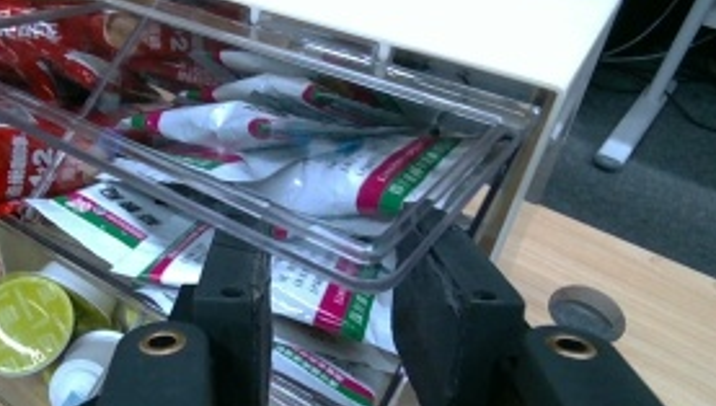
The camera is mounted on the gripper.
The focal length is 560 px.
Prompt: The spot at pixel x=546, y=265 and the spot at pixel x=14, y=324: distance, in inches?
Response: 14.0 in.

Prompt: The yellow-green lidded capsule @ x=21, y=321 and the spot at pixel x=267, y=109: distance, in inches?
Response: 7.7 in.

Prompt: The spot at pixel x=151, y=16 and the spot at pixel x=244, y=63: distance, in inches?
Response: 1.8 in.

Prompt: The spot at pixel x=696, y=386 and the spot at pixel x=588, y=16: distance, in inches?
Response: 11.7 in.

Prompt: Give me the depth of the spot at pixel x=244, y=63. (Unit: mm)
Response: 200 mm.

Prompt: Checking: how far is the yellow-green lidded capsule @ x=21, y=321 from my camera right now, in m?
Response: 0.267 m.

